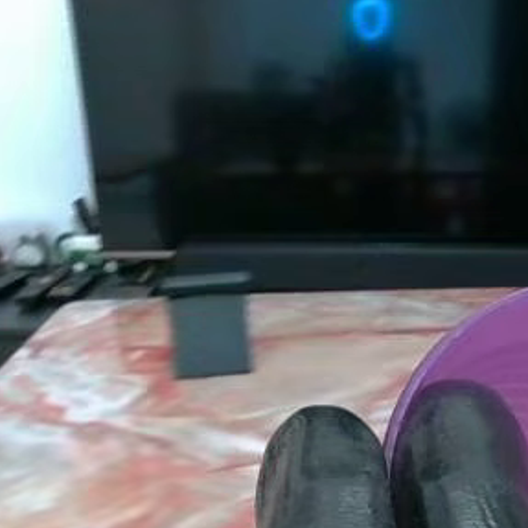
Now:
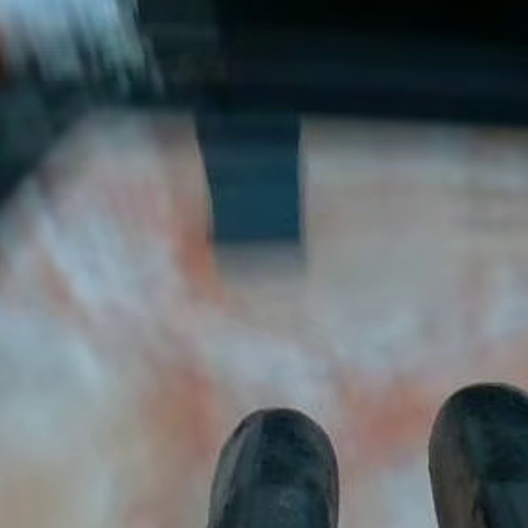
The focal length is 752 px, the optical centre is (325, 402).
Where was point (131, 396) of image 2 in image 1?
[115, 474]
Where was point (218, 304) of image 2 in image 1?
[184, 410]
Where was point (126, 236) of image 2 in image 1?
[100, 370]
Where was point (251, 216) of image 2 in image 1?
[209, 345]
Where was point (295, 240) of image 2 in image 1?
[245, 362]
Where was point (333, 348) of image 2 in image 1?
hidden
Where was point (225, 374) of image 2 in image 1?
[195, 455]
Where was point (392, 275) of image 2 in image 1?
[331, 384]
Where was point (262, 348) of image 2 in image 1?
[225, 437]
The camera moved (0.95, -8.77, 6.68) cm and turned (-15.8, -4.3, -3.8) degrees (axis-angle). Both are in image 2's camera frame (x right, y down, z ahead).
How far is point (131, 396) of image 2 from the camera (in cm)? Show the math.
In image 1: (115, 474)
Lens distortion: small
Without the rotation = (115, 474) rotated by (15.8, 4.3, 3.8) degrees = (175, 253)
Parallax in y = 253 - 396 = -143 px
Pixels from centre = 253 - 402 = -149 px
Depth = (focal length · move down - pixels from centre · move ahead) / parallax = (752 · (-8.77) - (-149) · 6.68) / (-143) = (-6595.04 - (-995.32)) / (-143) = -5599.72 / (-143) = 39.2 cm
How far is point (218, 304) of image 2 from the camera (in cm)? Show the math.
In image 1: (184, 410)
Lens distortion: small
Without the rotation = (184, 410) rotated by (15.8, 4.3, 3.8) degrees = (245, 191)
Parallax in y = 191 - 304 = -113 px
Pixels from centre = 191 - 402 = -211 px
Depth = (focal length · move down - pixels from centre · move ahead) / parallax = (752 · (-8.77) - (-211) · 6.68) / (-113) = (-6595.04 - (-1409.48)) / (-113) = -5185.56 / (-113) = 45.9 cm
